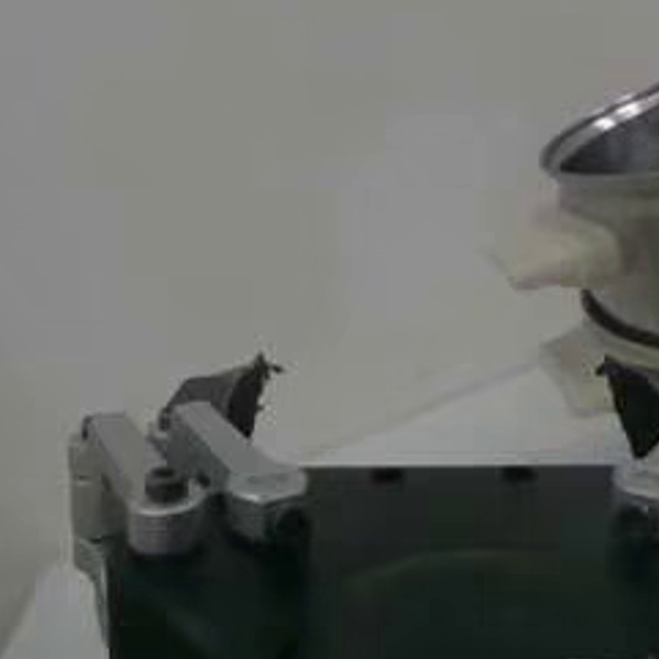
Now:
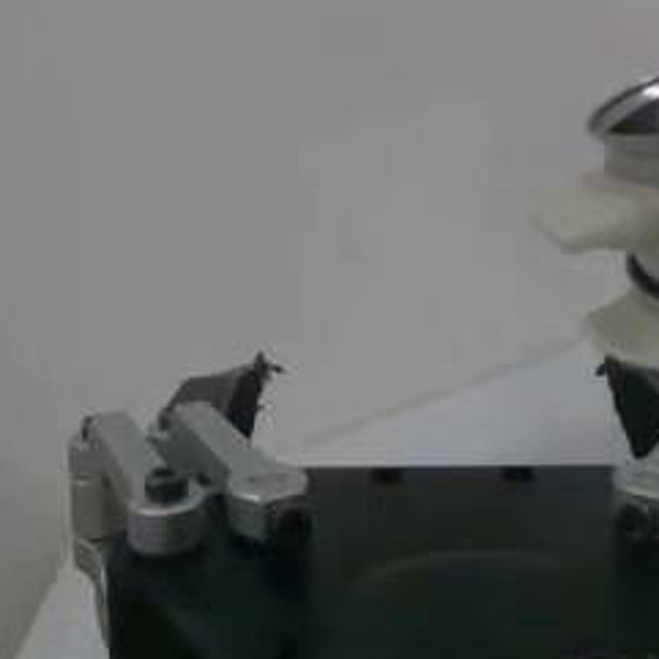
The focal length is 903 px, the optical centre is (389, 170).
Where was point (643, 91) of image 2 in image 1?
[595, 123]
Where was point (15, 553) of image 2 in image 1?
out of view
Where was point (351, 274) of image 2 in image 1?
[317, 297]
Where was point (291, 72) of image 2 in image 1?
[255, 97]
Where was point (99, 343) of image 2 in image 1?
[65, 370]
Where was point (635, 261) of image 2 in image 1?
[590, 295]
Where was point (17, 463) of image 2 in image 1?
out of view
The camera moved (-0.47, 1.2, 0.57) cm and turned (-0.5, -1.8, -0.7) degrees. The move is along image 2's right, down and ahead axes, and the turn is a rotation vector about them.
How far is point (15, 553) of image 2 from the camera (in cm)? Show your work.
Match in image 1: out of view, so can't triangulate
Estimated depth ~ 69.3 cm
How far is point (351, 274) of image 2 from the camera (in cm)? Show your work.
Match in image 1: (317, 297)
Lens distortion: small
Corrected for the turn = (317, 297) rotated by (0.5, 1.8, 0.7) degrees = (344, 288)
Parallax in y = 288 - 274 = 14 px
Pixels from centre = 288 - 170 = 118 px
Depth = (focal length * move down - pixels from centre * move ahead) / parallax = (903 * 1.2 - 118 * 0.57) / 14 = (1083.6 - 67.26) / 14 = 1016.34 / 14 = 72.6 cm
